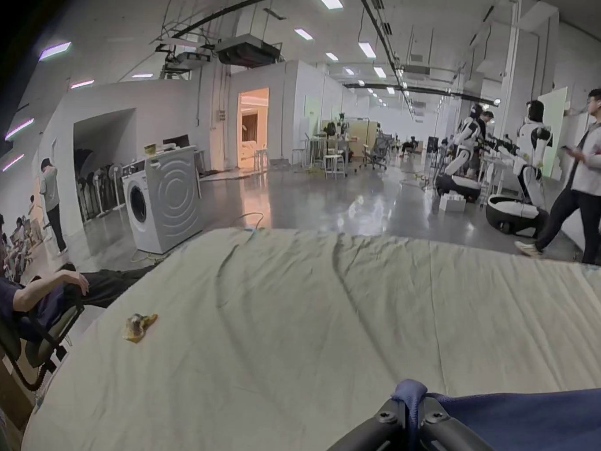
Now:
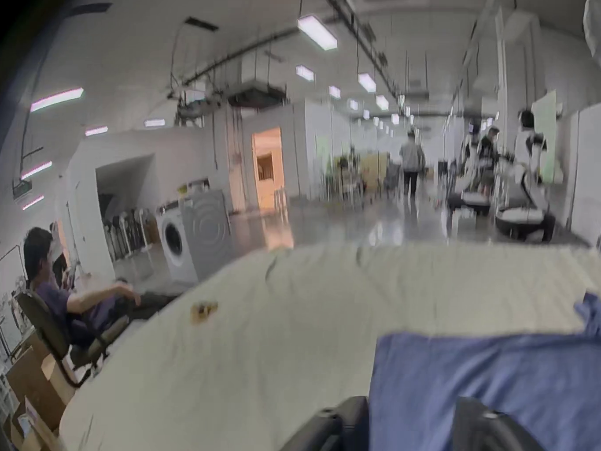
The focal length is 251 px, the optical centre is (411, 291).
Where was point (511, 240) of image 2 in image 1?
[500, 233]
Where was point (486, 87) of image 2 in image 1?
[490, 72]
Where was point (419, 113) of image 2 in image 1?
[416, 87]
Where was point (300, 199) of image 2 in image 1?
[281, 163]
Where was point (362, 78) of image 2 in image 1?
[362, 46]
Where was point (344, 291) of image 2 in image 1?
[314, 314]
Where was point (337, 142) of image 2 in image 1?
[326, 107]
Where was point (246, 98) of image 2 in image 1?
[237, 54]
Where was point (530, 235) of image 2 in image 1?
[522, 231]
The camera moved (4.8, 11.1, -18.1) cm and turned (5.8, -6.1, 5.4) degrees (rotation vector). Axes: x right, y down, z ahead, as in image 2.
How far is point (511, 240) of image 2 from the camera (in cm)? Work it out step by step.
Same point in image 1: (500, 233)
Lens distortion: too large to triangulate
Depth by eye ≈ 273.0 cm
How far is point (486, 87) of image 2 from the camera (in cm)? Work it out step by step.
Same point in image 1: (490, 72)
Lens distortion: too large to triangulate
Depth by eye ≈ 532.5 cm
